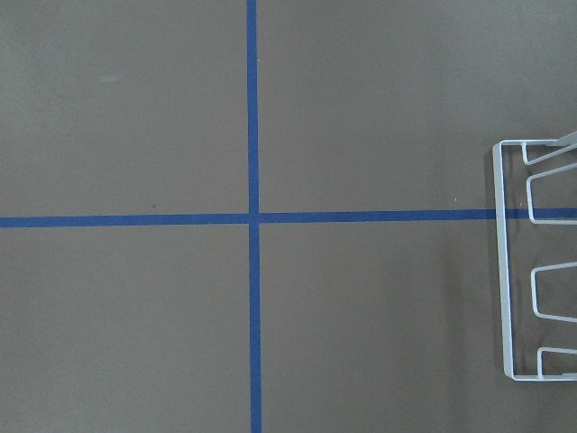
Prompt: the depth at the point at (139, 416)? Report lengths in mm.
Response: The camera is 388 millimeters from the point at (139, 416).

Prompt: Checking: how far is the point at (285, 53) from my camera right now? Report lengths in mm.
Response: That's 422 millimeters.

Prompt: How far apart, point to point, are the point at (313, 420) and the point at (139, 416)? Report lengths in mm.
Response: Straight line: 162 millimeters.

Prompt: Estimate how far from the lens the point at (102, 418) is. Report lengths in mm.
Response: Depth: 387 millimeters.

